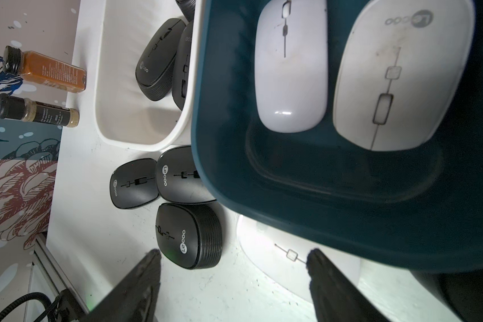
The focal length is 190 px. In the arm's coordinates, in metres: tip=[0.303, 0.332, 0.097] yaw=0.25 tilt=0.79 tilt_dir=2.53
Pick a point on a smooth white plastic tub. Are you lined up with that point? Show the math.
Smooth white plastic tub: pixel (137, 123)
Where the gripper would land if lowered vertically: (276, 232)
Gap right in the picture ≈ -0.193 m
Gap up in the picture ≈ 0.100 m
Picture right, in the arm's axes = (cos(yaw), sin(yaw)) = (cos(0.25), sin(0.25)) = (0.969, 0.247)
Picture up, in the arm's axes = (-sin(yaw), cos(yaw)) = (-0.247, 0.969)
Move = gap right × picture right + gap up × picture up = -0.193 × (0.969, 0.247) + 0.100 × (-0.247, 0.969) = (-0.212, 0.049) m
Target = tip + move = (0.303, 0.332) + (-0.212, 0.049) = (0.091, 0.381) m
Length of the move = √((-0.212)² + 0.049²) = 0.218 m
Lined up (within 0.02 m)? 0.218 ≥ 0.02, so no
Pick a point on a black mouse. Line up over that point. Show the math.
Black mouse: pixel (133, 188)
Where the gripper would land if lowered vertically: (276, 232)
Gap right in the picture ≈ -0.190 m
Gap up in the picture ≈ 0.020 m
Picture right, in the arm's axes = (cos(yaw), sin(yaw)) = (cos(0.25), sin(0.25)) = (0.969, 0.247)
Picture up, in the arm's axes = (-sin(yaw), cos(yaw)) = (-0.247, 0.969)
Move = gap right × picture right + gap up × picture up = -0.190 × (0.969, 0.247) + 0.020 × (-0.247, 0.969) = (-0.189, -0.028) m
Target = tip + move = (0.303, 0.332) + (-0.189, -0.028) = (0.114, 0.304) m
Length of the move = √((-0.189)² + (-0.028)²) = 0.191 m
Lined up before moving (within 0.02 m)? 0.191 ≥ 0.02, so no
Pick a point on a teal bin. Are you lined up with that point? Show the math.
Teal bin: pixel (413, 209)
Where the gripper would land if lowered vertically: (276, 232)
Gap right in the picture ≈ 0.079 m
Gap up in the picture ≈ 0.021 m
Picture right, in the arm's axes = (cos(yaw), sin(yaw)) = (cos(0.25), sin(0.25)) = (0.969, 0.247)
Picture up, in the arm's axes = (-sin(yaw), cos(yaw)) = (-0.247, 0.969)
Move = gap right × picture right + gap up × picture up = 0.079 × (0.969, 0.247) + 0.021 × (-0.247, 0.969) = (0.071, 0.040) m
Target = tip + move = (0.303, 0.332) + (0.071, 0.040) = (0.374, 0.372) m
Length of the move = √(0.071² + 0.040²) = 0.081 m
Lined up (within 0.02 m)? 0.081 ≥ 0.02, so no
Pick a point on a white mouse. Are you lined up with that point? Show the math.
White mouse: pixel (292, 23)
Where the gripper would land if lowered vertically: (276, 232)
Gap right in the picture ≈ 0.015 m
Gap up in the picture ≈ 0.145 m
Picture right, in the arm's axes = (cos(yaw), sin(yaw)) = (cos(0.25), sin(0.25)) = (0.969, 0.247)
Picture up, in the arm's axes = (-sin(yaw), cos(yaw)) = (-0.247, 0.969)
Move = gap right × picture right + gap up × picture up = 0.015 × (0.969, 0.247) + 0.145 × (-0.247, 0.969) = (-0.021, 0.144) m
Target = tip + move = (0.303, 0.332) + (-0.021, 0.144) = (0.282, 0.476) m
Length of the move = √((-0.021)² + 0.144²) = 0.146 m
Lined up (within 0.02 m)? 0.146 ≥ 0.02, so no
